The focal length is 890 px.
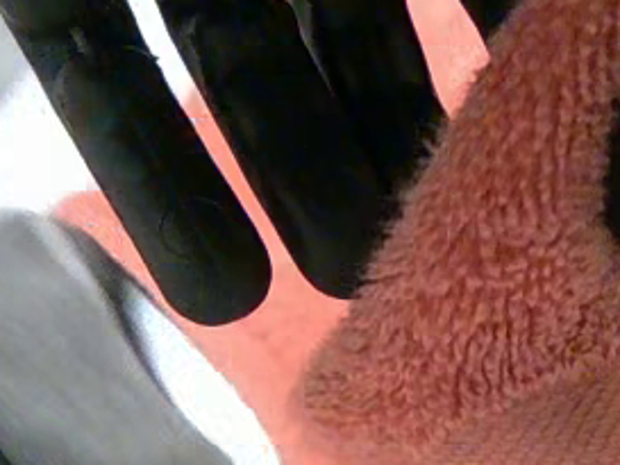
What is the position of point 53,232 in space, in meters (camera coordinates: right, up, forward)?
(-0.088, -0.001, 0.329)

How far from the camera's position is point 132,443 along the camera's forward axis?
0.843ft

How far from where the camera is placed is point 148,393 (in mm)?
275

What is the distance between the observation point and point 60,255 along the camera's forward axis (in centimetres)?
31.7

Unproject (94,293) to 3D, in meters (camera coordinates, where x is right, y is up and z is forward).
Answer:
(-0.070, -0.021, 0.306)

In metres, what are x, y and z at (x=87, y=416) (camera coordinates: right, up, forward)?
(-0.063, -0.053, 0.264)

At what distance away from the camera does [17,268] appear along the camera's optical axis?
1.027 feet

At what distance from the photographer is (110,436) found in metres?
0.26

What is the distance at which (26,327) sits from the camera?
29.0cm

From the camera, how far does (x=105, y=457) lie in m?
0.25

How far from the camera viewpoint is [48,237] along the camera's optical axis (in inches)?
12.80

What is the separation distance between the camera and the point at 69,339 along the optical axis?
288 mm

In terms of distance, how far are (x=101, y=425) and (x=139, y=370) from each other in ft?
0.08
